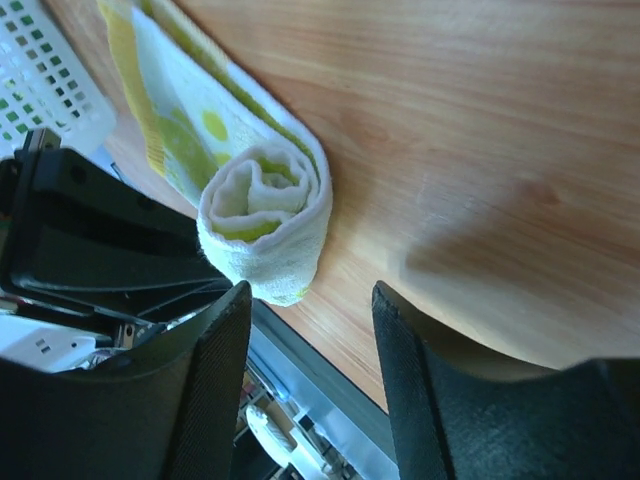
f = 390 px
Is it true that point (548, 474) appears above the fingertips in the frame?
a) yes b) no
b
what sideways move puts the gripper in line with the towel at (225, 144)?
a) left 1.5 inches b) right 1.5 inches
a
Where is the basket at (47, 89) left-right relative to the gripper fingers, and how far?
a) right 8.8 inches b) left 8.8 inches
b
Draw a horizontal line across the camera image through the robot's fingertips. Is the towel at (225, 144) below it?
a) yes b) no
b
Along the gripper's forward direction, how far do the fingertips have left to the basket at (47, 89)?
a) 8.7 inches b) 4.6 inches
a
